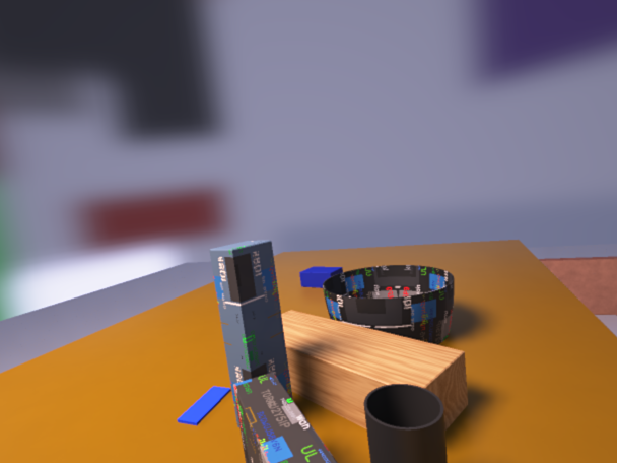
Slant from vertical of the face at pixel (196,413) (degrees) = 89
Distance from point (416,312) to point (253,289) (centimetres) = 22.0
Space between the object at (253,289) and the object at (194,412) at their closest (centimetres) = 4.2
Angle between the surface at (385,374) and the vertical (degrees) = 90
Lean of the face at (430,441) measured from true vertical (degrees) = 1
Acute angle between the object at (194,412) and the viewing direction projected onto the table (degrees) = 21
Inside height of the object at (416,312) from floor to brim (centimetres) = 6.7
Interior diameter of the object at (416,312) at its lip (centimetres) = 17.9
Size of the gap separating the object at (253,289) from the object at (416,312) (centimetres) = 13.4
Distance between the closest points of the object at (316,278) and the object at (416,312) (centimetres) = 17.1
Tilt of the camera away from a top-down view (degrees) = 84
